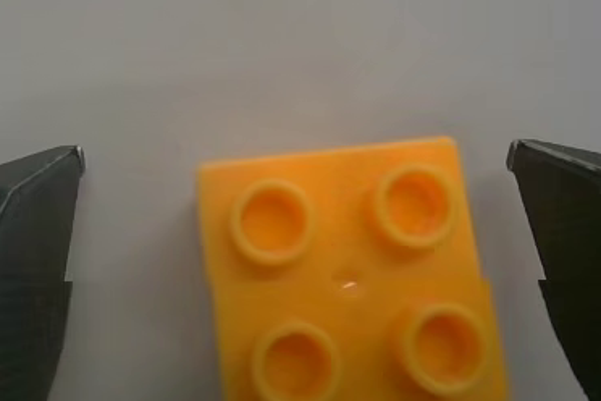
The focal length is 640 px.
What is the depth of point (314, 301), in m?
0.081
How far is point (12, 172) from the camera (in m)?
0.082
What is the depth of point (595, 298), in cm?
7.6
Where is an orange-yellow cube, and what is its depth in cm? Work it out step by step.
Pixel: (354, 306)
Edge pixels: (214, 304), (479, 268)
Span in the image = √((479 − 214)² + (304 − 268)²) = 267 px
Physical span ≈ 3.5 cm
Distance = focal length × physical span / span in the image = 640 × 3.5 / 267 = 8.4 cm
